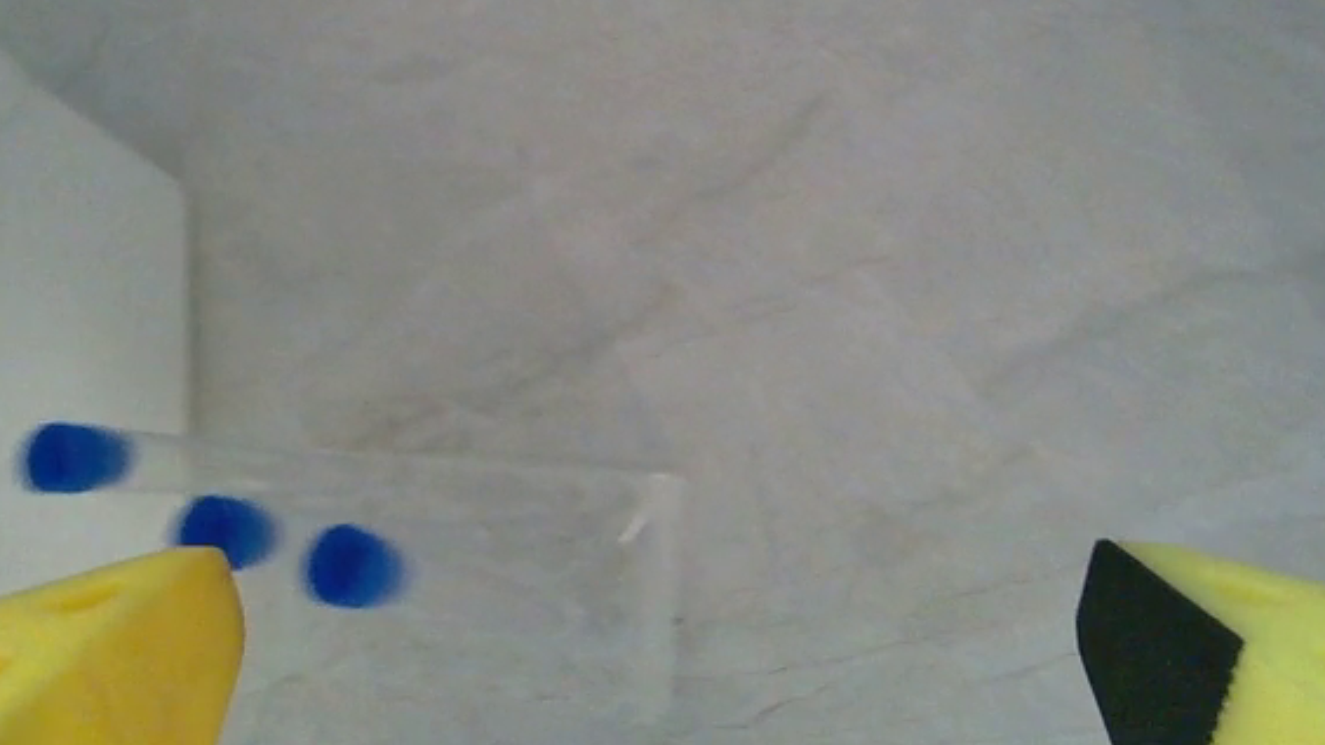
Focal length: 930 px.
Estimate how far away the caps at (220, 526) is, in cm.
19.8
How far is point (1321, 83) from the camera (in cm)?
32.5
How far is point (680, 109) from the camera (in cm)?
37.4
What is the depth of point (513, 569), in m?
0.335
